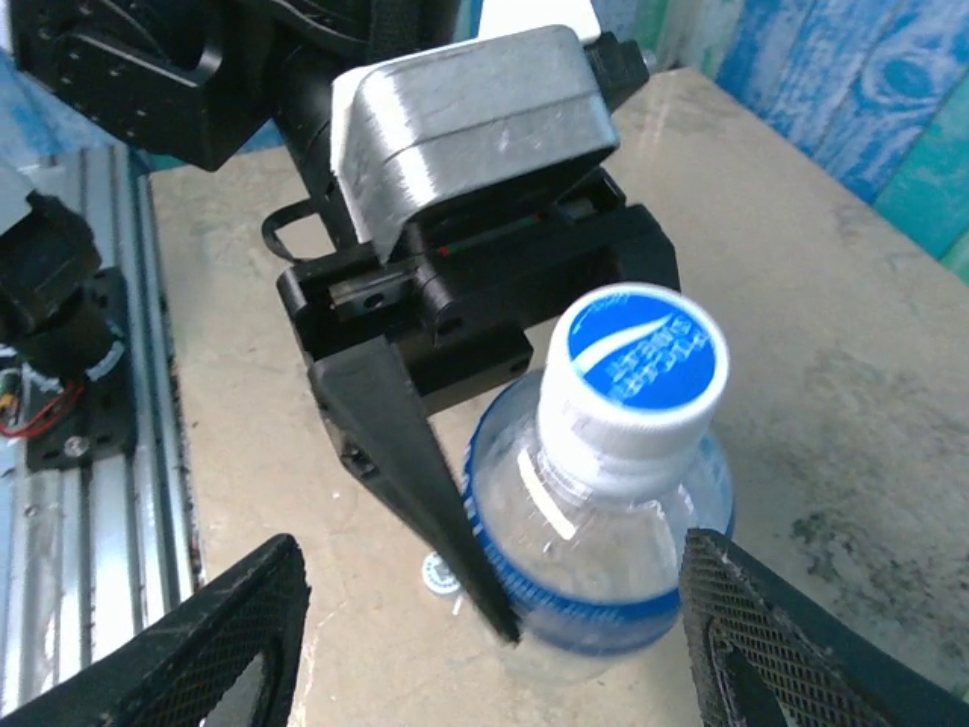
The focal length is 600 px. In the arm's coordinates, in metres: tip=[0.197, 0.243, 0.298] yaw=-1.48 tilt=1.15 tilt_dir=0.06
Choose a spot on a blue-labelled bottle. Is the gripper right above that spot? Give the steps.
Blue-labelled bottle: at (594, 465)
Spot straight below the gripper: below the picture
Error right in the picture ≈ 0.017 m
Error up in the picture ≈ 0.015 m
Picture right, in the arm's axes = (cos(yaw), sin(yaw)) = (cos(-1.48), sin(-1.48)) = (0.091, -0.996)
Picture up, in the arm's axes = (-sin(yaw), cos(yaw)) = (0.996, 0.091)
Move = error right × picture right + error up × picture up = 0.017 × (0.091, -0.996) + 0.015 × (0.996, 0.091) = (0.016, -0.016) m
Goal = tip + move = (0.197, 0.243) + (0.016, -0.016) = (0.213, 0.227) m
Distance to move = √(0.016² + (-0.016)²) = 0.023 m
Lined up (within 0.02 m)? 0.023 ≥ 0.02, so no
